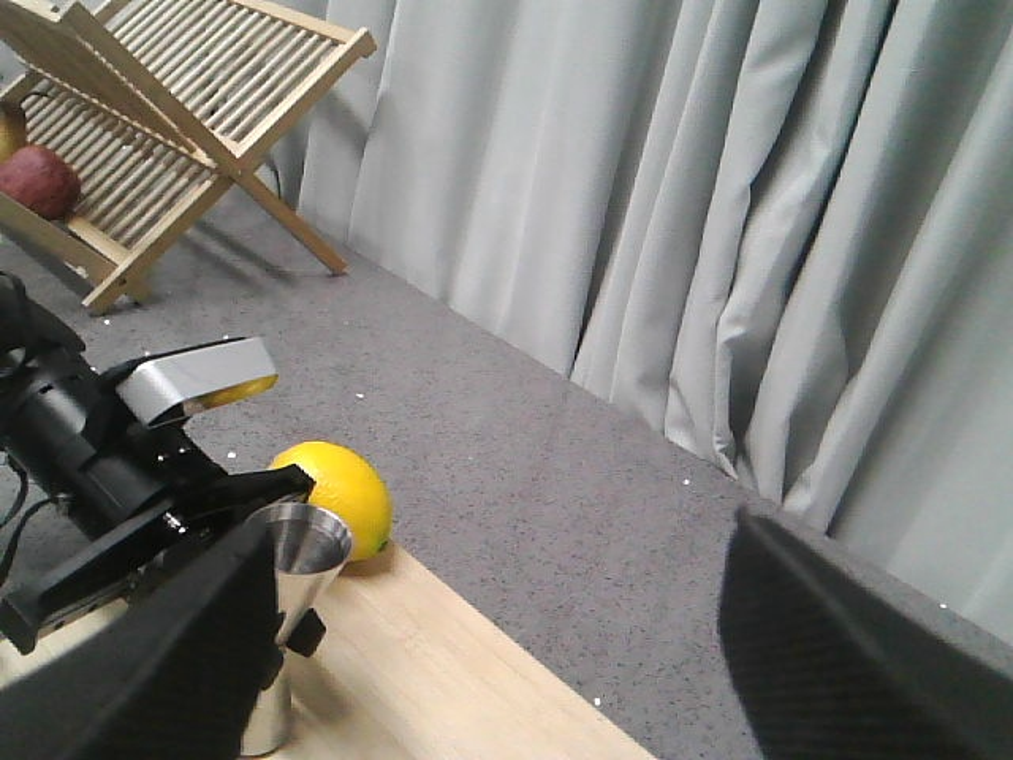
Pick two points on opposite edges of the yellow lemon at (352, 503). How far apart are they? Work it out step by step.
Real span ~ 8.0 cm
Edges: (301, 444), (386, 542)
Span in the image = sqrt((386 - 301)**2 + (542 - 444)**2) = 130 px
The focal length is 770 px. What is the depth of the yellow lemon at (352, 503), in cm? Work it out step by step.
Depth = focal length * real span / span in the image = 770 * 8.0 / 130 = 47.4 cm
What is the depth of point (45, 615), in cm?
31.1
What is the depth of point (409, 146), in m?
0.89
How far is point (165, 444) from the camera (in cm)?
37.3
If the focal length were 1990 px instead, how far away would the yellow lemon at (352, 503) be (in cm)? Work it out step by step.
Depth = focal length * real span / span in the image = 1990 * 8.0 / 130 = 122.5 cm
